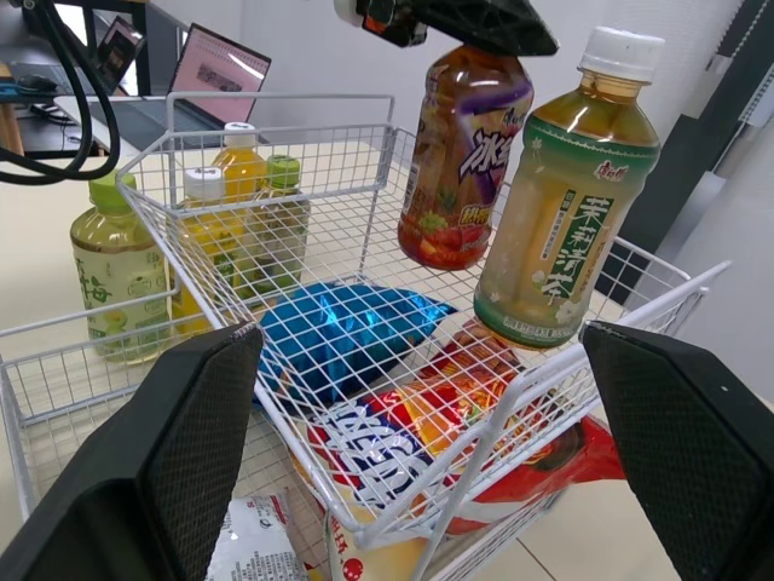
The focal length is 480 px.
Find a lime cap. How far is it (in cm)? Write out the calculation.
Location: (283, 168)
Opposite edges: (266, 171), (300, 171)
Apparent size = 300 - 266 = 34 px
True size ~ 2.8 cm
Distance from the camera = focal length * true size / apparent size = 480 * 2.8 / 34 = 39.5 cm
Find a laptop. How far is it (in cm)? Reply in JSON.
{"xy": [213, 63], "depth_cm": 114.7}
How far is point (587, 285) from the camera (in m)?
0.226
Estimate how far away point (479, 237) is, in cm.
28.4
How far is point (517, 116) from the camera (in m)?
0.243
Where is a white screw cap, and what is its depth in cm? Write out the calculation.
Location: (617, 53)
Opposite edges: (587, 47), (658, 61)
Apparent size = sqrt((658 - 587)**2 + (61 - 47)**2) = 72 px
True size ~ 2.8 cm
Distance from the camera = focal length * true size / apparent size = 480 * 2.8 / 72 = 18.7 cm
